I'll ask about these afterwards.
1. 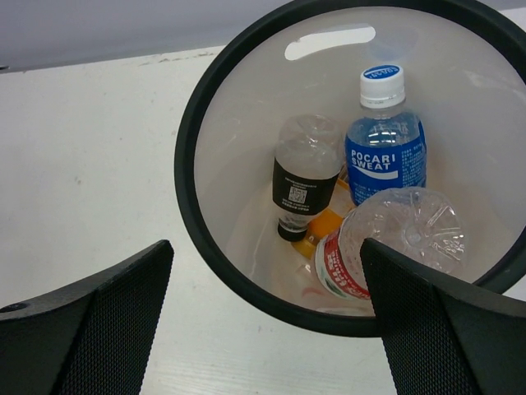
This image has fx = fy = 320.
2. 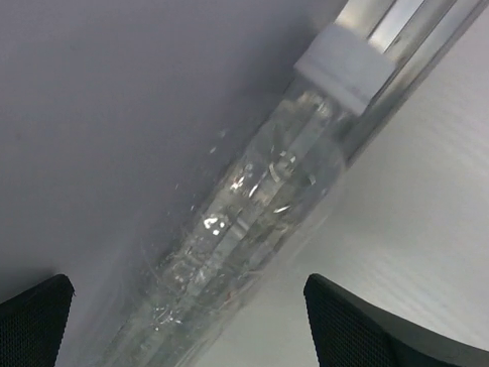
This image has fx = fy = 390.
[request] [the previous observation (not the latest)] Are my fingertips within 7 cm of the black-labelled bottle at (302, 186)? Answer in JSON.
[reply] {"estimate": false}
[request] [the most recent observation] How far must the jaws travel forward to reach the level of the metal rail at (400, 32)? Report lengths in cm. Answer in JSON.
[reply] {"estimate_cm": 7.7}
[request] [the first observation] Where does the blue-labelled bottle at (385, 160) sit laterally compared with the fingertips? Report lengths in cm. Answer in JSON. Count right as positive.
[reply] {"right_cm": 8.6}
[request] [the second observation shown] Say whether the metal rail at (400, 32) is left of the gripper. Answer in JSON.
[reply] {"estimate": false}
